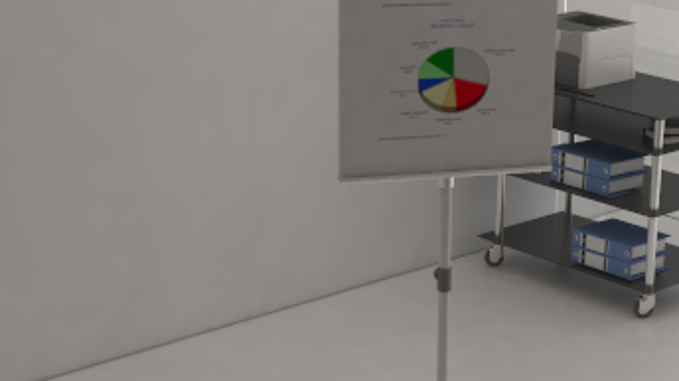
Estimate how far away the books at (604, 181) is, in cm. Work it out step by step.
Edge pixels: (551, 177), (645, 179)
True span: about 39.1 cm
Apparent span = sqrt((645 - 551)^2 + (179 - 177)^2) = 94 px
Focal length: about 1750 px
Depth = focal length * true span / apparent span = 1750 * 39.1 / 94 = 727.9 cm
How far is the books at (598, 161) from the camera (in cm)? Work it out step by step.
Edge pixels: (552, 159), (644, 158)
True span: about 38.2 cm
Apparent span = sqrt((644 - 552)^2 + (159 - 158)^2) = 92 px
Depth = focal length * true span / apparent span = 1750 * 38.2 / 92 = 726.6 cm
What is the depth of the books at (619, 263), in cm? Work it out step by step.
Edge pixels: (572, 260), (665, 261)
True span: about 39.2 cm
Apparent span = sqrt((665 - 572)^2 + (261 - 260)^2) = 93 px
Depth = focal length * true span / apparent span = 1750 * 39.2 / 93 = 737.6 cm
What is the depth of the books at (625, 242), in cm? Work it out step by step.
Edge pixels: (571, 244), (667, 247)
True span: about 40.0 cm
Apparent span = sqrt((667 - 571)^2 + (247 - 244)^2) = 96 px
Depth = focal length * true span / apparent span = 1750 * 40.0 / 96 = 729.2 cm
